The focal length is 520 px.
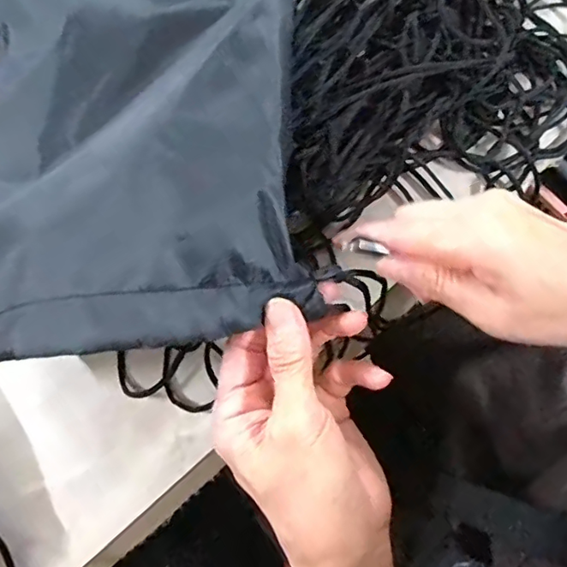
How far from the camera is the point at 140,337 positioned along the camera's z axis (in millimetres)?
242

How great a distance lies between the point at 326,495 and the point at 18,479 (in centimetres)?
24.4

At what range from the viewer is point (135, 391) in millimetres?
373

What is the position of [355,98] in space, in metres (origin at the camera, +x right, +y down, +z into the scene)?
(0.052, -0.133, 0.349)

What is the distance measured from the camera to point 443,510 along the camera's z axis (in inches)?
18.22

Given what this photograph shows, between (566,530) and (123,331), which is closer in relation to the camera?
(123,331)

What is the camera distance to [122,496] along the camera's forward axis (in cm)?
36.7

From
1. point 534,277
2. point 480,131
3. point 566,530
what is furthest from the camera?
point 566,530

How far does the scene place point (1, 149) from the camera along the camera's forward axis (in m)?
0.352

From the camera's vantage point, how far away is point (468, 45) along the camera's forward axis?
0.344m

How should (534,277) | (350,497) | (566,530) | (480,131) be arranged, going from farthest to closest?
(566,530) → (480,131) → (350,497) → (534,277)

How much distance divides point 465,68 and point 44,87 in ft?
0.958

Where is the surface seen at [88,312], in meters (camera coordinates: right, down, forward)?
(-0.083, 0.010, 0.243)

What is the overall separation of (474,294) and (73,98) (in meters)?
0.288

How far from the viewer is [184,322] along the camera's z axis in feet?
0.802

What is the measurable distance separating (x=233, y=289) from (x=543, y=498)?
1.081 feet

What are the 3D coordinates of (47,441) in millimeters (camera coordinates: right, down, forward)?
(-152, 100, 384)

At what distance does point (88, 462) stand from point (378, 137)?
29.1cm

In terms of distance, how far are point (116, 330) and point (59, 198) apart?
10.4 centimetres

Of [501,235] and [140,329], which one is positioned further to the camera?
[140,329]

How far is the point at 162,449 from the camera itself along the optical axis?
1.211 feet

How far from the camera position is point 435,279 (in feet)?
0.758

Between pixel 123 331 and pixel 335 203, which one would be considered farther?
pixel 335 203
